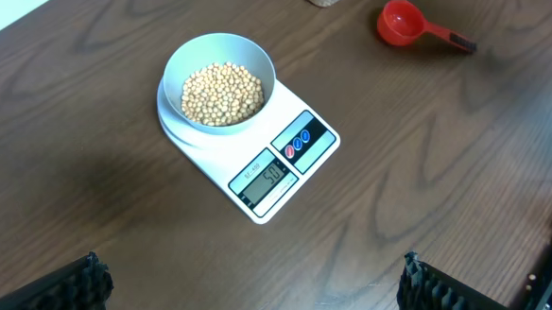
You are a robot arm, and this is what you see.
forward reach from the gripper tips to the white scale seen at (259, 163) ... 10 inches
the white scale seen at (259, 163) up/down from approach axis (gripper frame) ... down by 3 inches
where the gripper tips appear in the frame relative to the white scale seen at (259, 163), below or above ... below
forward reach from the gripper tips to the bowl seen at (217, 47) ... 12 inches
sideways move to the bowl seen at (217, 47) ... left by 2 inches
